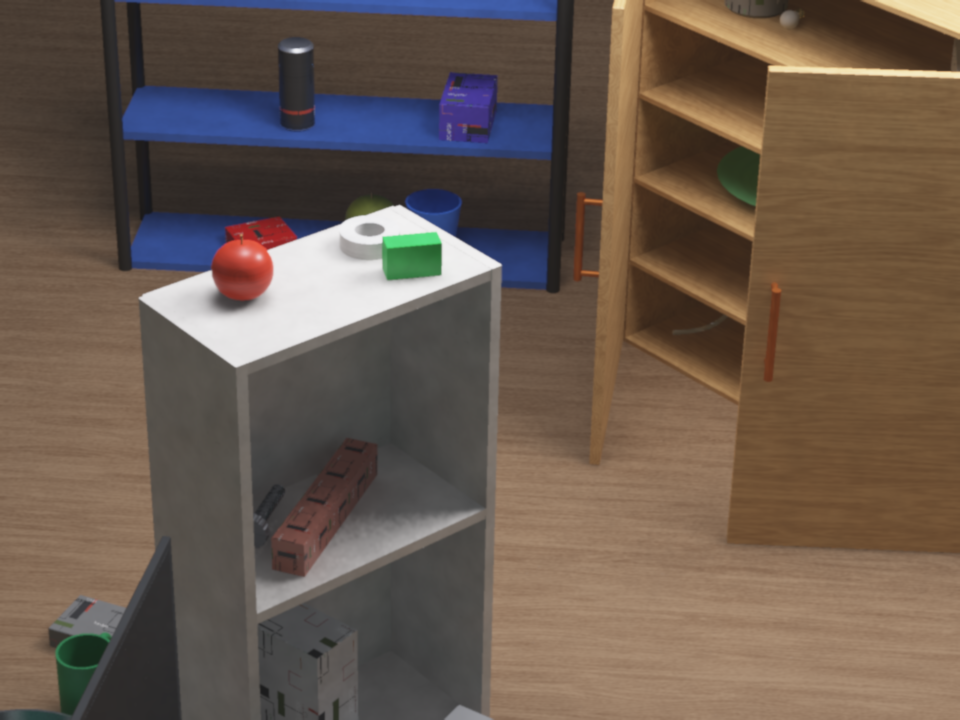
From where this photo was taken, how far away is the box at pixel (324,507)? The box at pixel (324,507) sits about 2.42 m away.
How far back from the lens is the block at pixel (412,255)? It's about 2.31 m away.
What's the z-distance of the spot at pixel (229,322) from the camera? It's about 2.24 m away.
Range to the spot at pixel (309,390)? About 2.49 m from the camera.
What depth does the camera see the spot at pixel (338,686) at? 2.53 m.
Please estimate how far the block at pixel (412,255) lies from the spot at pixel (229,322). Roughly 0.20 m.
